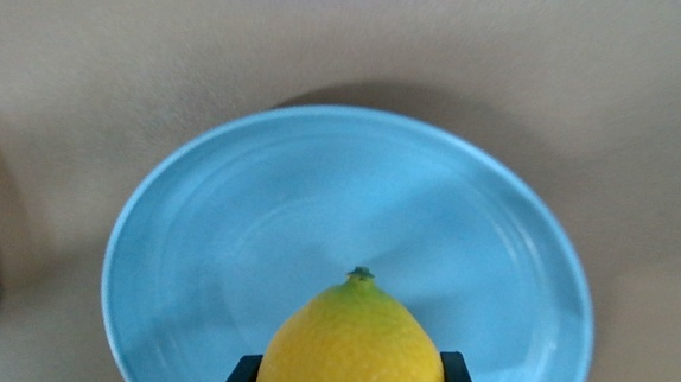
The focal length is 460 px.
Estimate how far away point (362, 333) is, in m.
0.136
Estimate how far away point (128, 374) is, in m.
0.209
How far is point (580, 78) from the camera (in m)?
0.168
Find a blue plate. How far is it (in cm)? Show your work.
Location: (256, 218)
Opposite edges: (105, 260), (582, 272)
Span in pixels = √((582 − 105)² + (272 − 260)²) = 477 px
Physical span ≈ 19.1 cm
Distance from the camera = focal length × physical span / span in pixels = 460 × 19.1 / 477 = 18.4 cm
